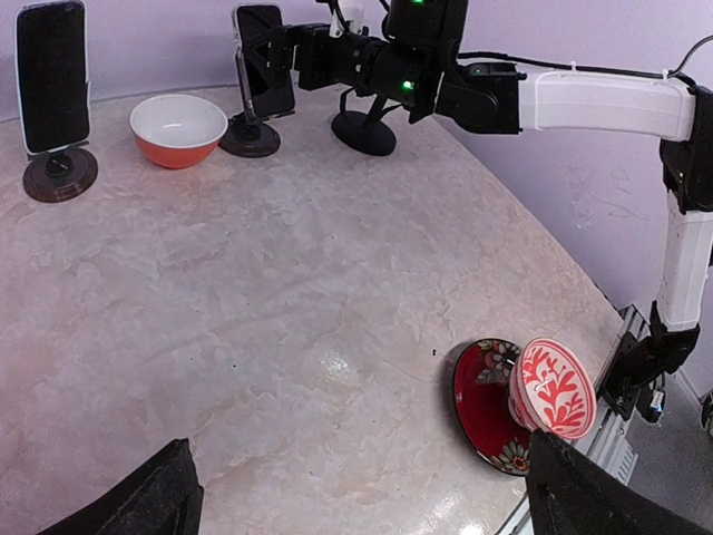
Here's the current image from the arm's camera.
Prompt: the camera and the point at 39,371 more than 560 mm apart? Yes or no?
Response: no

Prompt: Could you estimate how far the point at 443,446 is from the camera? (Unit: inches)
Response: 13.2 in

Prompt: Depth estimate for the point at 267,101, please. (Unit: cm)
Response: 44.7 cm

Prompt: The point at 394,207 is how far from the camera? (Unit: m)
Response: 0.537 m

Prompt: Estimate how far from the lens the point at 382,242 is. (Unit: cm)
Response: 48.1 cm

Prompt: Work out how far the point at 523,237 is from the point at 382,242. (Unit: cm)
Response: 29.5 cm

